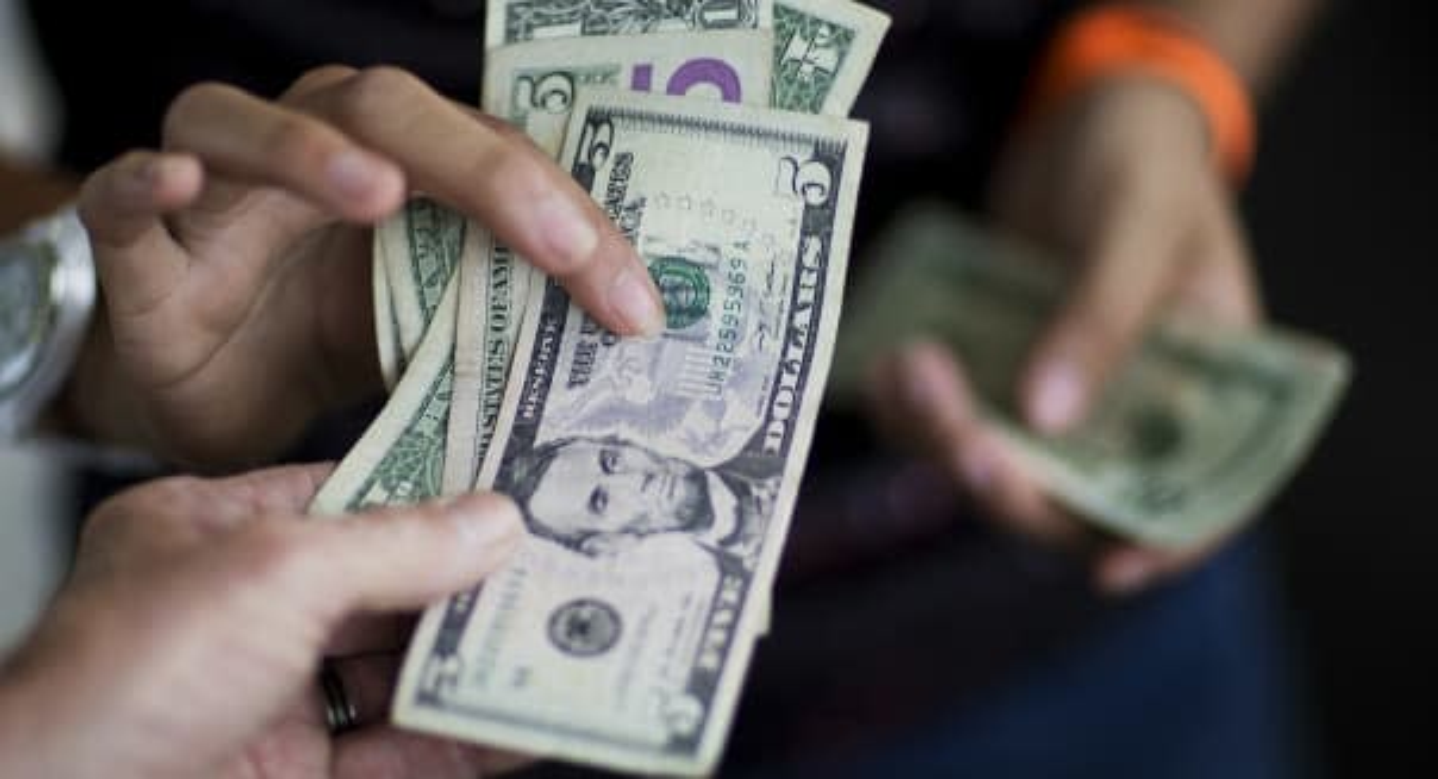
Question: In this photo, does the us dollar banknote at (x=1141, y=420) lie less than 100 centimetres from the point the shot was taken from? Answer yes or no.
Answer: yes

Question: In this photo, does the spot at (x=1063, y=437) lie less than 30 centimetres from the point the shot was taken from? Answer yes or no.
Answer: no

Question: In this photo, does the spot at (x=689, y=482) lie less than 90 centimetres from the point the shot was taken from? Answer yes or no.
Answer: yes

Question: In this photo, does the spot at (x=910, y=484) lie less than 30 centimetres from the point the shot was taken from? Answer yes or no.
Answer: no

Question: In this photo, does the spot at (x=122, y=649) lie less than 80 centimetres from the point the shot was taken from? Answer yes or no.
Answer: yes

